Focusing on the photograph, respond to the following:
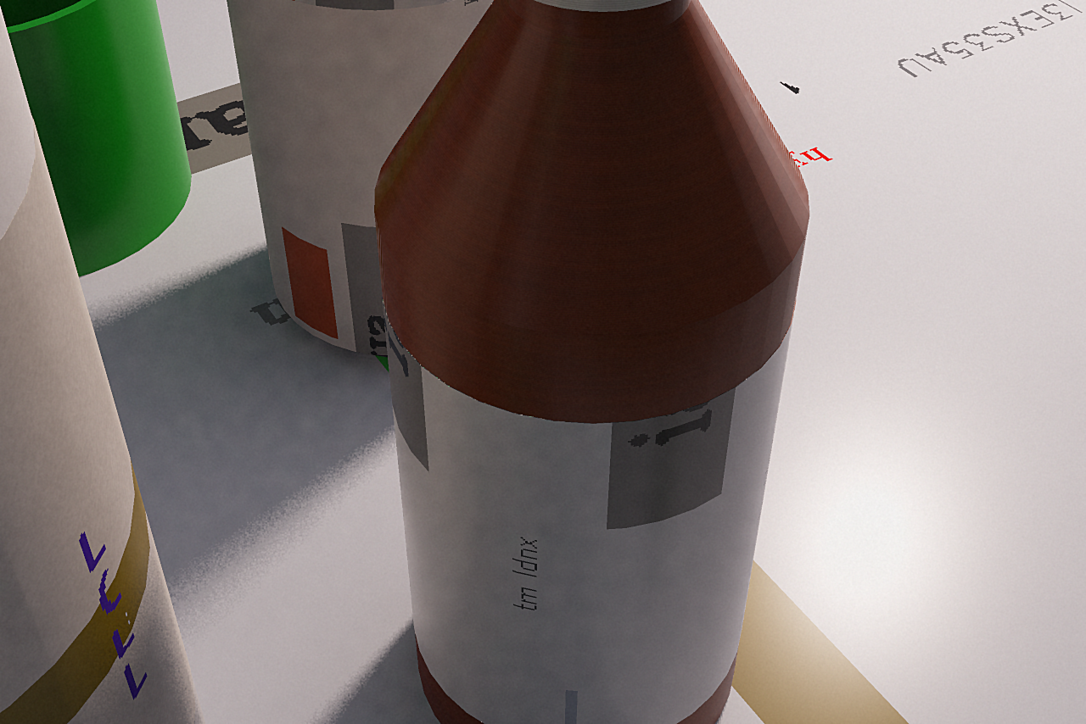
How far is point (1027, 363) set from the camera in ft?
1.210

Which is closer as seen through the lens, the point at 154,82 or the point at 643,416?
the point at 643,416

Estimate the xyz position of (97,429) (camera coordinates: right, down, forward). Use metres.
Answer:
(-0.059, 0.009, 0.188)

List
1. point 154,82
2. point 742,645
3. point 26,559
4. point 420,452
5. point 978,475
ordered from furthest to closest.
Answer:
1. point 154,82
2. point 978,475
3. point 742,645
4. point 420,452
5. point 26,559

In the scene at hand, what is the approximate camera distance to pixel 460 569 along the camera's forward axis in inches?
9.59

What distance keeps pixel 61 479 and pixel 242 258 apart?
226mm

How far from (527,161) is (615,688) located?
0.352 ft

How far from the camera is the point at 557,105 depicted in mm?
191

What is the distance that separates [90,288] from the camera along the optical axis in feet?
1.277

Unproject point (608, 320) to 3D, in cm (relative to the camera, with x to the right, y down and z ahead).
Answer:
(0.9, -0.6, 19.6)

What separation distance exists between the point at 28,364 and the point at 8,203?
20 mm

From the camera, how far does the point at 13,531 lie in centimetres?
17.1

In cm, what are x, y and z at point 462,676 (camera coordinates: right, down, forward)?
(-1.5, 5.9, 26.7)

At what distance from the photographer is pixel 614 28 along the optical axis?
187 millimetres

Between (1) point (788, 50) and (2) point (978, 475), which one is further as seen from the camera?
(1) point (788, 50)

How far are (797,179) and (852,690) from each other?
12.7 centimetres

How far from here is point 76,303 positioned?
18.2cm

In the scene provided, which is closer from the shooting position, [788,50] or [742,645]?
[742,645]

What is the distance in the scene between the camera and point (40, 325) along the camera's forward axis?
0.550 feet

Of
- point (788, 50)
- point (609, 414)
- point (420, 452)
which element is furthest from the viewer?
point (788, 50)

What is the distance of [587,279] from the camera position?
0.195 metres

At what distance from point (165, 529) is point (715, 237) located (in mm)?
179

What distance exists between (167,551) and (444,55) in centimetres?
12.8
